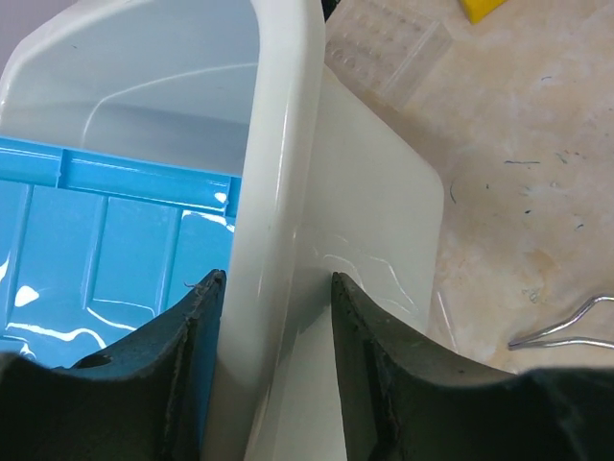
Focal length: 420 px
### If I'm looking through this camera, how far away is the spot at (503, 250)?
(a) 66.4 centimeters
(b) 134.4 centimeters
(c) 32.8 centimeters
c

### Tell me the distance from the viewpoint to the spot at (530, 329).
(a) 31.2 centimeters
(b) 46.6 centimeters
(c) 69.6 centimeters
a

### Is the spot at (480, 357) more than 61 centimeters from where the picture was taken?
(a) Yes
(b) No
b

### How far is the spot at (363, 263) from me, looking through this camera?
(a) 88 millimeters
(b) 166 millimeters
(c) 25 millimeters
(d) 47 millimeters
b

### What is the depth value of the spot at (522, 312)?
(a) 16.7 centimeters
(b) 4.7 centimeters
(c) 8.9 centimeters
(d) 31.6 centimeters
d

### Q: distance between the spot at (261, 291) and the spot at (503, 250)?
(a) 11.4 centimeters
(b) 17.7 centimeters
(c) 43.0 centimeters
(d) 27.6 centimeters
d

